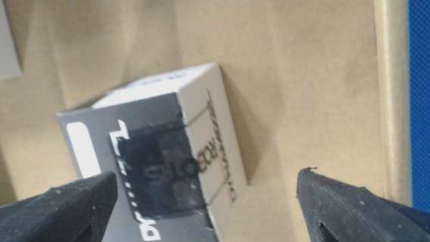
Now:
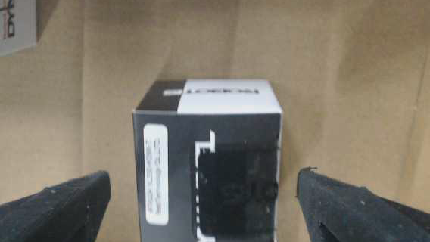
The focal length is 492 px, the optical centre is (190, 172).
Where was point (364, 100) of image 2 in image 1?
[318, 61]
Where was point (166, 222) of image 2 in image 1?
hidden
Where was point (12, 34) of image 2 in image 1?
out of view
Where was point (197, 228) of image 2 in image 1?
[136, 211]
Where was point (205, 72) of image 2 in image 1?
[160, 66]
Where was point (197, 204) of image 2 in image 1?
[129, 189]
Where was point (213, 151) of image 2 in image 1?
[127, 138]
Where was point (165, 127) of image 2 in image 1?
[83, 123]
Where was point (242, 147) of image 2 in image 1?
[151, 129]
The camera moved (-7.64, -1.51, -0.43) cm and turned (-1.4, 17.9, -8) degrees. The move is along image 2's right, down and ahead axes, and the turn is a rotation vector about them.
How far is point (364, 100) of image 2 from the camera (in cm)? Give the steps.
Same point in image 1: (318, 61)
Lens distortion: small
Without the rotation = (318, 61) rotated by (1.4, -17.9, 8) degrees = (177, 60)
Shift in x = 177 - 364 = -187 px
Pixels from centre = 177 - 190 = -13 px
Depth = (focal length * move right - pixels from centre * move ahead) / shift = (492 * (-7.64) - (-13) * (-0.43)) / (-187) = (-3758.88 - 5.59) / (-187) = -3764.47 / (-187) = 20.1 cm
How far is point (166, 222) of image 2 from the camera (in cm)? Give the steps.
Same point in image 1: hidden, so can't triangulate
Estimated depth: about 16.5 cm
